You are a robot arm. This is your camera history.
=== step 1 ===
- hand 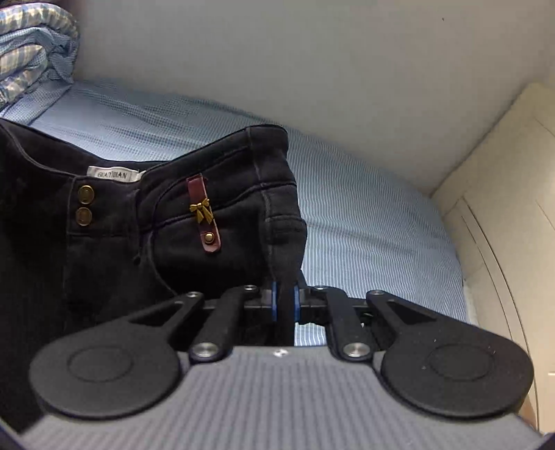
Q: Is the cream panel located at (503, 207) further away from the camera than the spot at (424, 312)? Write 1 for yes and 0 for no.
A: 1
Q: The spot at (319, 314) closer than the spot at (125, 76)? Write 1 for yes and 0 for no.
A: 1
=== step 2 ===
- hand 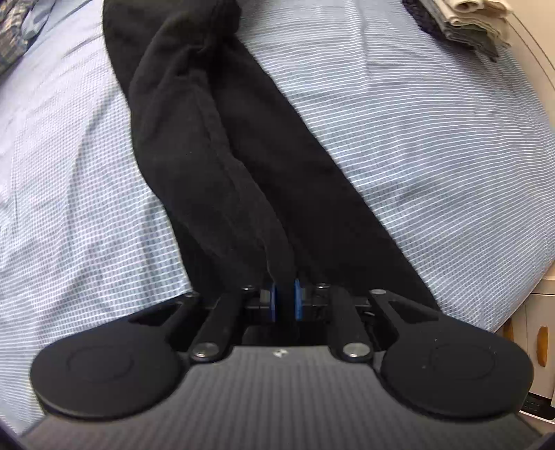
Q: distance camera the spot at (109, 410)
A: It's about 3.4 centimeters away.
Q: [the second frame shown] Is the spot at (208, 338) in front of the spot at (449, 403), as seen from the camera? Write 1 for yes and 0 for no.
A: 0
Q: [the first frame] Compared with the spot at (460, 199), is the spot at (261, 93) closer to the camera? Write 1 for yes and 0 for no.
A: 1
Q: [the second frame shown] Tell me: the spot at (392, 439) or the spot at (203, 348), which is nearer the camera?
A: The spot at (392, 439), I think.
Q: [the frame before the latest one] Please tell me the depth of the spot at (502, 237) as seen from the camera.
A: It's about 58.6 centimeters away.
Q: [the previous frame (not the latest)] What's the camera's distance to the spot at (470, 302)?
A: 63.1 centimeters.
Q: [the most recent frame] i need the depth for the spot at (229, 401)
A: It's 4.5 centimeters away.
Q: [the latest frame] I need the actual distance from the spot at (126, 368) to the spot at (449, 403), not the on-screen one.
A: ~7.5 centimeters
